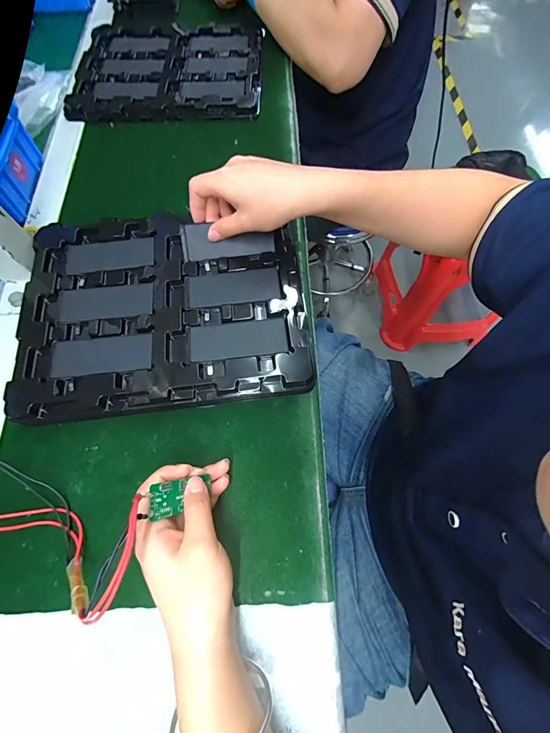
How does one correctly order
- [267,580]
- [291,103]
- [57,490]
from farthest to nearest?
[291,103] > [57,490] > [267,580]

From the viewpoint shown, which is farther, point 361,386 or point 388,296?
point 388,296

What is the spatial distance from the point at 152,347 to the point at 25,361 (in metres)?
0.12

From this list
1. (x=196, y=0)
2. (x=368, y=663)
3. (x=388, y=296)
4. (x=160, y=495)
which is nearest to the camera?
(x=160, y=495)

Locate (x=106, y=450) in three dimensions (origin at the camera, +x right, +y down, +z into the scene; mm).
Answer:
(-157, 78, 307)

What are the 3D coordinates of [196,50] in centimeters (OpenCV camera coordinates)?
(-12.1, -48.8, 51.1)

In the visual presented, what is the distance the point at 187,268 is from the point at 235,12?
1.828 ft

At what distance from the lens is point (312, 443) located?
0.30m

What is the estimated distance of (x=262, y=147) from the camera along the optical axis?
17.81 inches

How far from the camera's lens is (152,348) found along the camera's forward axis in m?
0.31

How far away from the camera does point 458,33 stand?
1.70 m

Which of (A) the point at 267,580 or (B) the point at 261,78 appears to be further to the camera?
(B) the point at 261,78

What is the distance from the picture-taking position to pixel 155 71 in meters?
0.49

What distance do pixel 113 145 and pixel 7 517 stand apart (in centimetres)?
47.2

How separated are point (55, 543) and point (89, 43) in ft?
2.31

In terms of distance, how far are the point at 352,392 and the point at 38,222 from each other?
0.49m

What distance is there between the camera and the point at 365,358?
0.58 m

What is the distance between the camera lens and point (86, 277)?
1.135 feet

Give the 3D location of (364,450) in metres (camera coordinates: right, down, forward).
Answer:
(0.137, 0.129, 0.508)

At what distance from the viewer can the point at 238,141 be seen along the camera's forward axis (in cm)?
45.2

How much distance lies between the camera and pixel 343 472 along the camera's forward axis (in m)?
0.53

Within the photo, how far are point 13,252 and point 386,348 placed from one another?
3.377ft

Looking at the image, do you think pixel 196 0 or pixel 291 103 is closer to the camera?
pixel 291 103
